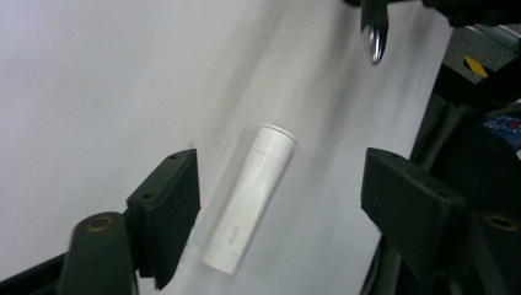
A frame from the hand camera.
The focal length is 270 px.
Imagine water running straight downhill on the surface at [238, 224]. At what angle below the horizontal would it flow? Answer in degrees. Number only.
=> 4
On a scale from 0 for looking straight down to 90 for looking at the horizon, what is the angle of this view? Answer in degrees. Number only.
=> 14
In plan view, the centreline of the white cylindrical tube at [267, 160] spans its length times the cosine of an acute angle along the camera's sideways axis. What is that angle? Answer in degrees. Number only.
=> 66
